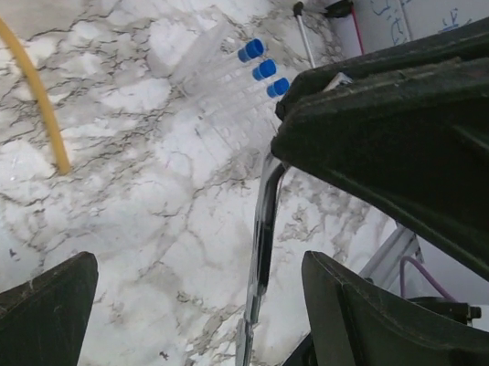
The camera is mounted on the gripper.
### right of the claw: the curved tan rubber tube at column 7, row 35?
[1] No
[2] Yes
1

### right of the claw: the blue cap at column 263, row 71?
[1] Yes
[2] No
1

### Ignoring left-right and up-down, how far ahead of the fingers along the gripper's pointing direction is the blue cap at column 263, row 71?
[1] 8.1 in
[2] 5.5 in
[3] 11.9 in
1

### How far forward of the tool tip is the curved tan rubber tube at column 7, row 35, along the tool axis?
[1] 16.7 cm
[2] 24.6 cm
1

